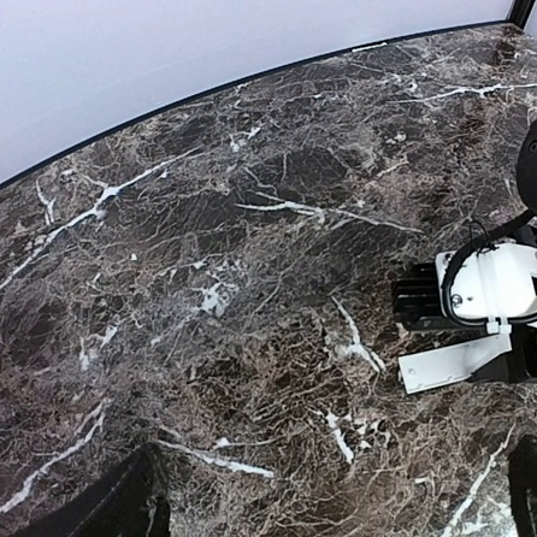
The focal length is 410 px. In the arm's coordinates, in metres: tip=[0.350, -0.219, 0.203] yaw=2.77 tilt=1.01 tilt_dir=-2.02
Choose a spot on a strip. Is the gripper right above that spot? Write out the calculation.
Strip: pixel (443, 365)
Where the gripper would land: (304, 484)
Offset right in the picture ~ 0.106 m
Offset up in the picture ~ 0.087 m
Picture right, in the arm's axes = (cos(yaw), sin(yaw)) = (cos(2.77), sin(2.77)) = (-0.932, 0.363)
Picture up, in the arm's axes = (-sin(yaw), cos(yaw)) = (-0.363, -0.932)
Move = offset right * picture right + offset up * picture up = 0.106 * (-0.932, 0.363) + 0.087 * (-0.363, -0.932) = (-0.130, -0.043) m
Goal = tip + move = (0.350, -0.219) + (-0.130, -0.043) = (0.220, -0.262) m
Distance to move = sqrt((-0.130)**2 + (-0.043)**2) = 0.137 m
Lined up (within 0.02 m)? 0.137 >= 0.02, so no
